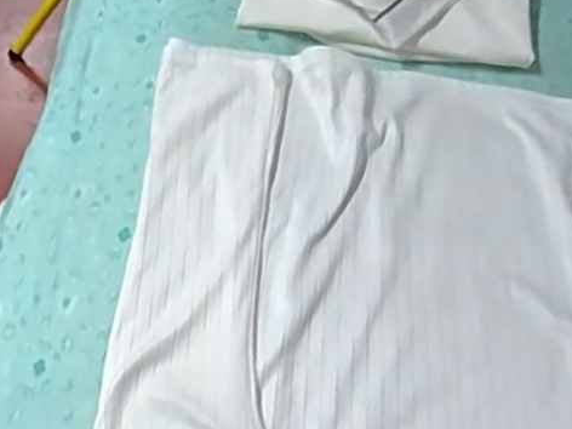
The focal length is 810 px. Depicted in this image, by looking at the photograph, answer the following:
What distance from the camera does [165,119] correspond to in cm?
68.1

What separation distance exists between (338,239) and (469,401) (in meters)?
0.148

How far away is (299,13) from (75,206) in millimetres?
275

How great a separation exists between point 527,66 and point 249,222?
305mm

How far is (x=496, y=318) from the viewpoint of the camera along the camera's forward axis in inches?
25.01

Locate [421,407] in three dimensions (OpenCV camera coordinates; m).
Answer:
(0.093, 0.134, 0.597)

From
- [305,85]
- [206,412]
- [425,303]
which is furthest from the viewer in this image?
[305,85]

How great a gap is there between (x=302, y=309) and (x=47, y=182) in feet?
0.807

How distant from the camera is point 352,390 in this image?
595mm

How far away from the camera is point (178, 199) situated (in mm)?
642

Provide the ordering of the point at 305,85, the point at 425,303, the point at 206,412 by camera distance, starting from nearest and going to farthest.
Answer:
the point at 206,412, the point at 425,303, the point at 305,85

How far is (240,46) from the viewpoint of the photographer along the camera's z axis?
74.4 cm

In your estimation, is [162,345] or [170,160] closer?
[162,345]

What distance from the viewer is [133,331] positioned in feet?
1.930

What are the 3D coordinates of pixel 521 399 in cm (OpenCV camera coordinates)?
(16.4, 12.9, 61.1)

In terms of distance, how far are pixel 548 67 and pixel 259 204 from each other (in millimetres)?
320

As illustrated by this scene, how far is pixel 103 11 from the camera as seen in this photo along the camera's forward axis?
769 millimetres

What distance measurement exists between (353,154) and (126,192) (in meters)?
0.192

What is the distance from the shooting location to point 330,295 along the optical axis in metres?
0.625

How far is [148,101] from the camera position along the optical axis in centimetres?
69.9

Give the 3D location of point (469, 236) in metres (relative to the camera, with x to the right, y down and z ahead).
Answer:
(0.143, 0.016, 0.665)

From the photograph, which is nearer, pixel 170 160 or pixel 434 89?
pixel 170 160
